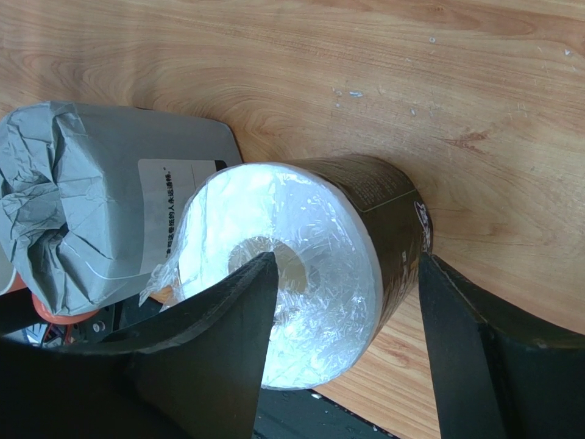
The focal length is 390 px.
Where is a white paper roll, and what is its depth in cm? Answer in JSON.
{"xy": [264, 208], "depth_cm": 15.9}
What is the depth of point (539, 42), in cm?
19.9
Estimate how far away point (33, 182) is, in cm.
21.1
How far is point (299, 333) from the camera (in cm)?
15.9
